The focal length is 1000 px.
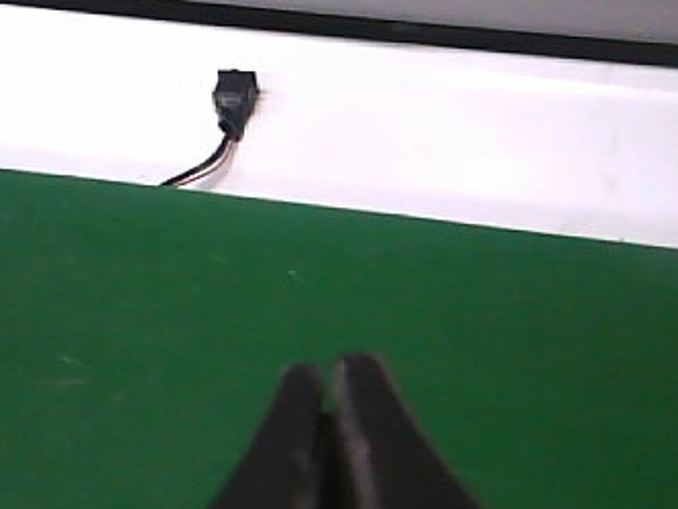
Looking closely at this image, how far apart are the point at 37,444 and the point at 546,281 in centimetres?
18.0

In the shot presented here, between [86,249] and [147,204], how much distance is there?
0.095 ft

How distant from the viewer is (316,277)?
36.3 centimetres

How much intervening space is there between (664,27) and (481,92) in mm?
97

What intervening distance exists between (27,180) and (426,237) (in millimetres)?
163

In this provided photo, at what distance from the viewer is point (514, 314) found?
34.8 centimetres

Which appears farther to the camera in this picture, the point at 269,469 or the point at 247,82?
the point at 247,82

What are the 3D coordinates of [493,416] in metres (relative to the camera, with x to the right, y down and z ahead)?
(0.049, 0.051, 0.327)

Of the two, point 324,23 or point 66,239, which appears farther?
point 324,23

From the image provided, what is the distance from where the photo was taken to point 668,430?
320 mm

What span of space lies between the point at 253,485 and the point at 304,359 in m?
0.258

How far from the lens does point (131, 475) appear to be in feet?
1.065

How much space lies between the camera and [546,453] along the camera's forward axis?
319 millimetres

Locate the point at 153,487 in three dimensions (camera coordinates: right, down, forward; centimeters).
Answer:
(-5.8, 7.2, 32.2)

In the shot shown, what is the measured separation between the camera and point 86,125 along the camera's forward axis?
0.519 m

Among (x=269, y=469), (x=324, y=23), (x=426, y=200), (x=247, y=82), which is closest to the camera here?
(x=269, y=469)

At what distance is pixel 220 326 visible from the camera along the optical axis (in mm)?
354

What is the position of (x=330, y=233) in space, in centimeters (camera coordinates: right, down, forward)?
(-0.3, -0.8, 37.4)

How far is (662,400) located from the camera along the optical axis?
326 mm

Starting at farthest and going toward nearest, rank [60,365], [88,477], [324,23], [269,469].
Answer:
[324,23]
[60,365]
[88,477]
[269,469]

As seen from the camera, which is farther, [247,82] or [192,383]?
[247,82]

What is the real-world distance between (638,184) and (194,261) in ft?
0.713

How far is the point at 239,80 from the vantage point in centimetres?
51.0
